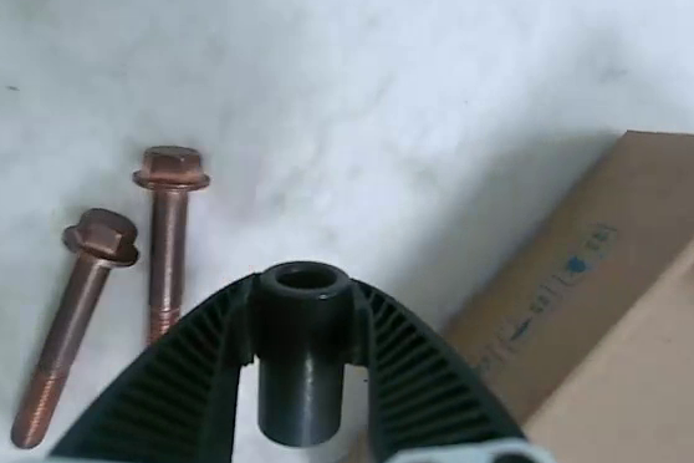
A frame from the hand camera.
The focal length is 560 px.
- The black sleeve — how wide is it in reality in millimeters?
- ~22 mm.
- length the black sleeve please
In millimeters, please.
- ~41 mm.
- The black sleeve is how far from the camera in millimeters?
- ~120 mm.
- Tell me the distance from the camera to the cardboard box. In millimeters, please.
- ~128 mm.
